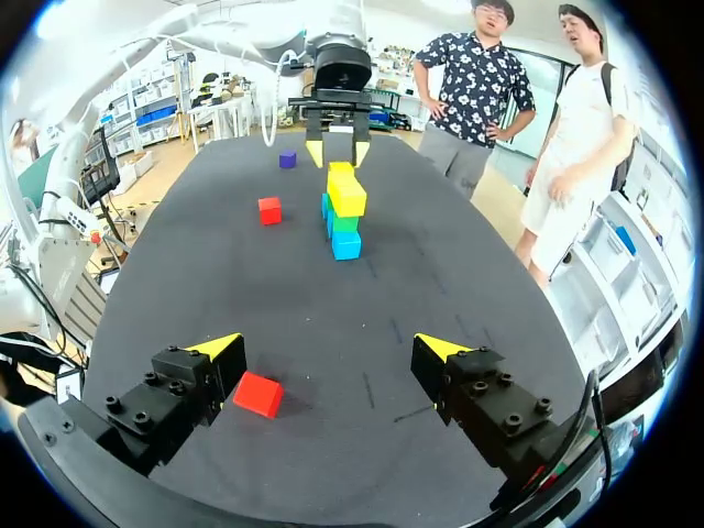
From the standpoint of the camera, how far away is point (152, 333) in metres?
0.193

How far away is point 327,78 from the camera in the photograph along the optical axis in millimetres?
229

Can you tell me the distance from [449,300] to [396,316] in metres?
0.077

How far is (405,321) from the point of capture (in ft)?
0.790

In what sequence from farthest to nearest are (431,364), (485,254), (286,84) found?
(286,84), (485,254), (431,364)

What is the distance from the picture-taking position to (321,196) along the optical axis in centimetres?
41.0

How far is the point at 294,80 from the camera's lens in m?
2.904

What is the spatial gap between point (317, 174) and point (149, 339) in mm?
428

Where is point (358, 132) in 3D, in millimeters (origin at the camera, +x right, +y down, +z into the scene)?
(28, -171, 287)

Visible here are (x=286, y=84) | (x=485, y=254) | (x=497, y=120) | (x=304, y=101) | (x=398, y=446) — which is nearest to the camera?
(x=398, y=446)

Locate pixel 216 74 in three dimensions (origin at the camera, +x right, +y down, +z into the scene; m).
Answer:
(-1.064, -1.603, 1.356)

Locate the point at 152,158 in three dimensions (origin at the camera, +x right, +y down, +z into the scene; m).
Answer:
(-2.573, -1.360, 2.255)

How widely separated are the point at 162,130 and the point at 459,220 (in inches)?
186.82

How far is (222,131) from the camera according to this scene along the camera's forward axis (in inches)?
89.32

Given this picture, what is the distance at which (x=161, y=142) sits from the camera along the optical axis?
120.02 inches

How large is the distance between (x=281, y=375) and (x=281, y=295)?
93mm

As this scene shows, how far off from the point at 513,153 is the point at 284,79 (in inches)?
161.13

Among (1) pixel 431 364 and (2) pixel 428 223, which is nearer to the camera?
(1) pixel 431 364

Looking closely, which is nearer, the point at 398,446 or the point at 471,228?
the point at 398,446

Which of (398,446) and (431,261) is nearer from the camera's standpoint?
(398,446)

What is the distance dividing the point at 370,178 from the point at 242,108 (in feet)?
10.249

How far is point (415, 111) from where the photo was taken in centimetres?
359.7

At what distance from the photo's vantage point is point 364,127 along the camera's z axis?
287mm
